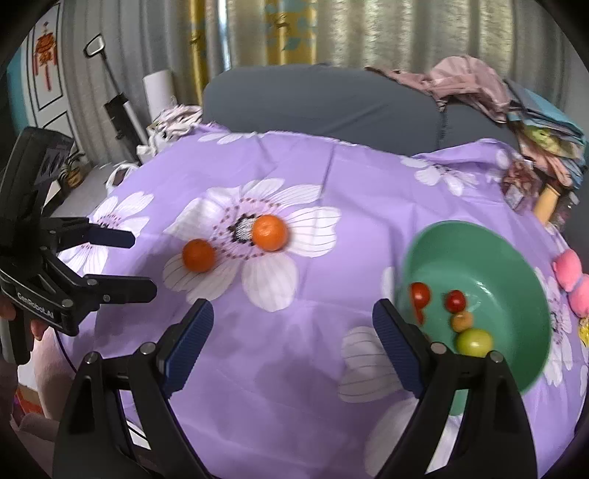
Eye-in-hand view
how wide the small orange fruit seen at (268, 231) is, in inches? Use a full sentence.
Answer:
The small orange fruit seen at (268, 231) is roughly 1.8 in across.
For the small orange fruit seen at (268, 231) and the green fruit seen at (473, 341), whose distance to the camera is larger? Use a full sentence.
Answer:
Comparing the green fruit seen at (473, 341) and the small orange fruit seen at (268, 231), the more distant object is the small orange fruit.
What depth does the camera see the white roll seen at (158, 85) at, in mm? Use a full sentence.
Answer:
The range from the camera to the white roll seen at (158, 85) is 801 mm.
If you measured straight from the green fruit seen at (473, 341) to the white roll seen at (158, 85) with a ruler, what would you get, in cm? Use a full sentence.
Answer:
A straight line from the green fruit seen at (473, 341) to the white roll seen at (158, 85) would be 142.3 cm long.
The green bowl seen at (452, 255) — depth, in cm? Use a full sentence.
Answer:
From the lens, the green bowl seen at (452, 255) is about 23.0 cm away.
